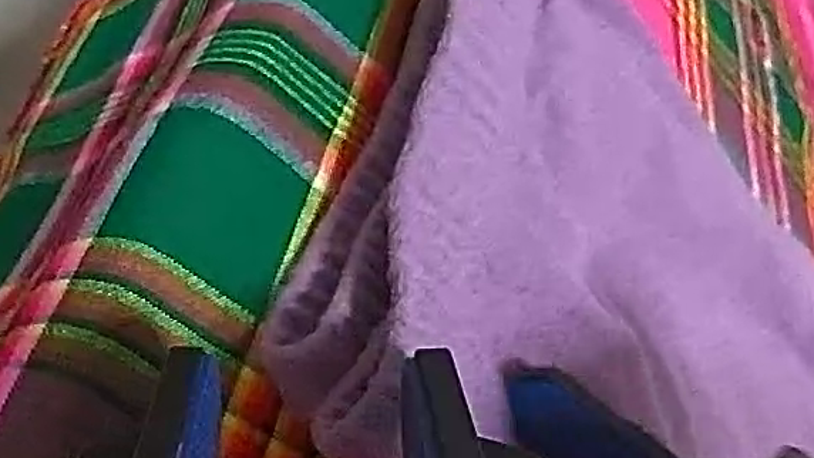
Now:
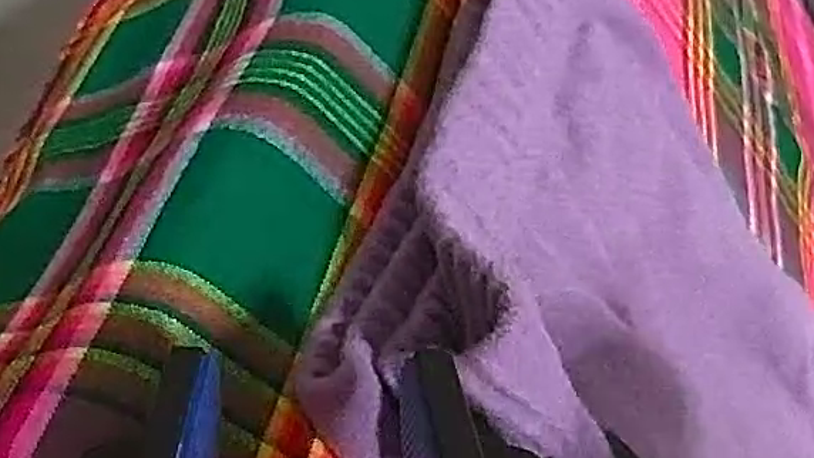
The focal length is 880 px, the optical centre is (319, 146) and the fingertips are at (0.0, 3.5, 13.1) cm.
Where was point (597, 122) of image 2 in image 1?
[573, 93]
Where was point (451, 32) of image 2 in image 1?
[419, 8]
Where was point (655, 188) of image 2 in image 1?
[641, 154]
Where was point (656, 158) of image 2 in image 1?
[639, 124]
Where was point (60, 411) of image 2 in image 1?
[27, 385]
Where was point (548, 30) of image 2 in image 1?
[513, 5]
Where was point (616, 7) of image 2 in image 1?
out of view
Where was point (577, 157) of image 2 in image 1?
[555, 132]
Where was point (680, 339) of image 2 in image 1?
[679, 307]
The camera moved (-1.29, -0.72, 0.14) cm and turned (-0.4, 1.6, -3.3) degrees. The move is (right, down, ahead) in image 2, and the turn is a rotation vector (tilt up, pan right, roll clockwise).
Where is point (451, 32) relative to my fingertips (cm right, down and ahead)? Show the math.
Same point in image 1: (419, 8)
Lens distortion: small
Corrected for the turn = (419, 8) rotated by (0.4, -1.6, 3.3) degrees = (402, 7)
Parallax in x = 402 - 451 = -49 px
Pixels from centre = 402 - 319 = 83 px
Depth = (focal length * move right - pixels from centre * move ahead) / parallax = (880 * (-1.29) - 83 * 0.14) / (-49) = (-1135.2 - 11.62) / (-49) = -1146.82 / (-49) = 23.4 cm
Right of the camera = (x - centre x) * depth / focal length = (451 - 319) * 23.4 / 880 = 3.5 cm
Down from the camera = (y - centre y) * depth / focal length = (32 - 146) * 23.4 / 880 = -3.0 cm
Offset = (right, down, depth) - fingertips = (3.5, -3.0, 23.4) - (0.0, 3.5, 13.1) = (3.5, -6.5, 10.3) cm
Between the fingers? no
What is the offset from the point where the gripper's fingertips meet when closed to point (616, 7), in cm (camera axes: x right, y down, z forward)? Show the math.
Same point in image 1: out of view, so can't triangulate
Estimated depth ≈ 22.6 cm
Right of the camera ≈ 8.0 cm
Down from the camera ≈ -3.7 cm
Offset = (right, down, depth) - fingertips = (8.0, -3.7, 22.6) - (0.0, 3.5, 13.1) = (8.0, -7.2, 9.5) cm
Between the fingers? no
